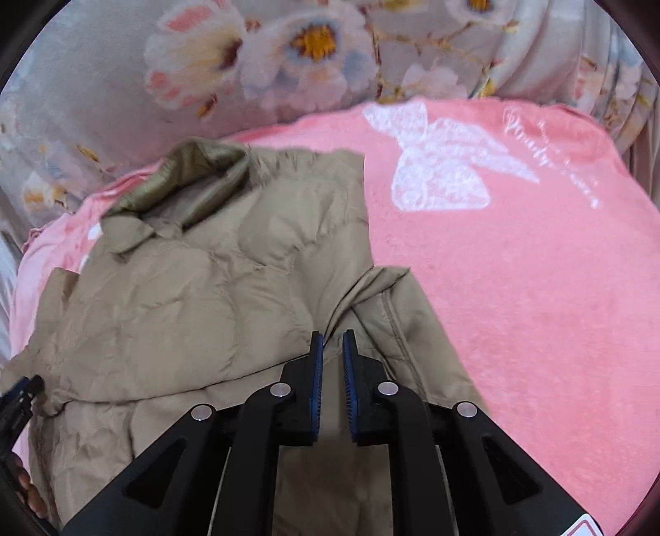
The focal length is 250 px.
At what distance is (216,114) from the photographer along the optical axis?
324 millimetres

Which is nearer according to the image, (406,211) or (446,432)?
(446,432)

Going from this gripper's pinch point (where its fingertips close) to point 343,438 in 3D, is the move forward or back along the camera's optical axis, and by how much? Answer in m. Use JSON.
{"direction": "back", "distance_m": 0.023}

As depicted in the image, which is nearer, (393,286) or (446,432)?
(446,432)

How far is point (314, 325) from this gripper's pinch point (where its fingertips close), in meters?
0.019

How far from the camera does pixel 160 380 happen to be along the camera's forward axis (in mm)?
127

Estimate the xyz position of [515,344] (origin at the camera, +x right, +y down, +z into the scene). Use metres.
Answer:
(0.121, 0.045, 0.132)

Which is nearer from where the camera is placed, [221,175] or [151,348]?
[151,348]

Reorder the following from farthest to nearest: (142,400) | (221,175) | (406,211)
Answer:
1. (221,175)
2. (406,211)
3. (142,400)

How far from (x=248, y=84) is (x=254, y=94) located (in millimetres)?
22

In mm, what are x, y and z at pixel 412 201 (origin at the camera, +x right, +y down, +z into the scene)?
(79, -72, 232)

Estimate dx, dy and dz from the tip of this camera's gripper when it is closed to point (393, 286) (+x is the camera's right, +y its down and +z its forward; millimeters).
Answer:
(36, -30, 18)

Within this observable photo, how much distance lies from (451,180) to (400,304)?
180mm

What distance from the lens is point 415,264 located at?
0.188 m

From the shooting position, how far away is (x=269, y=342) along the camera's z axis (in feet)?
0.460

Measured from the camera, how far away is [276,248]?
0.167 m

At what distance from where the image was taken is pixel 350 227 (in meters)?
0.160

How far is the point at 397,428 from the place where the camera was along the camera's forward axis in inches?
2.39

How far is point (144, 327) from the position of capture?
0.485ft

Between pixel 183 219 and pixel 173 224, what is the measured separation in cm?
4.0

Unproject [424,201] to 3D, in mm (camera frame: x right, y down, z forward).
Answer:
(90, -72, 229)

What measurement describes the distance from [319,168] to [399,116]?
23.3 cm

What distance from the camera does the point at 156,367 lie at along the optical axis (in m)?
0.130

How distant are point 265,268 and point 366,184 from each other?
155 millimetres

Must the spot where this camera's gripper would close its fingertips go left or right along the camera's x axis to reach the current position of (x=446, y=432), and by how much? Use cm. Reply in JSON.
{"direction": "right", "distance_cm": 3.5}

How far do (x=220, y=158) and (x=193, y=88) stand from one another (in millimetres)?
196

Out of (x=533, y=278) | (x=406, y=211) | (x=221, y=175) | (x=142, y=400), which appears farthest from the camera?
(x=221, y=175)
